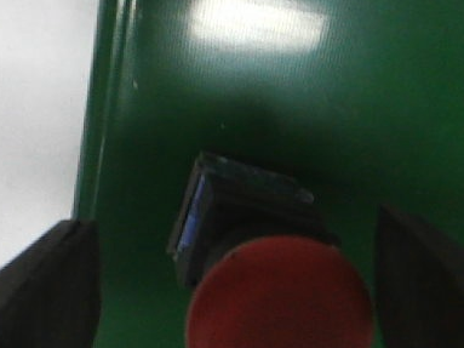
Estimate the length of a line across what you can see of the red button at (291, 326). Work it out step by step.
Real size ≈ 3.6 cm
Opposite edges: (187, 326), (372, 326)
Size in pixels = 372 − 187 = 185 px
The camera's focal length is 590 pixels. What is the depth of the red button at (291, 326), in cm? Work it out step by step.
Distance from the camera = focal length × real size ÷ size in pixels = 590 × 3.6 ÷ 185 = 11.5 cm
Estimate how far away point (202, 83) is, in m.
0.184
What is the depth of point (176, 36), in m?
0.179
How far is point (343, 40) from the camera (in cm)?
18.6
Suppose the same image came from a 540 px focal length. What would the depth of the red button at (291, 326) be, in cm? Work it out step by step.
Distance from the camera = focal length × real size ÷ size in pixels = 540 × 3.6 ÷ 185 = 10.5 cm
